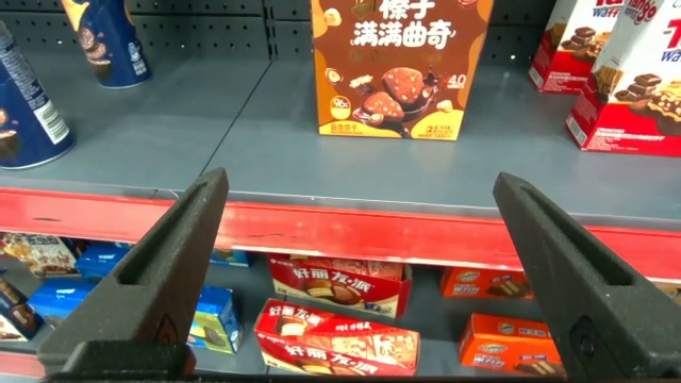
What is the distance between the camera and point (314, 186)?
About 288 millimeters.
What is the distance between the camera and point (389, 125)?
About 330 millimeters.
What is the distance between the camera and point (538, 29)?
About 445 millimeters.
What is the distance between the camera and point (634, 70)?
About 275 millimeters.
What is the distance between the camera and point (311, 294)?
About 640 millimeters.
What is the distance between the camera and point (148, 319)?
About 70 millimeters.
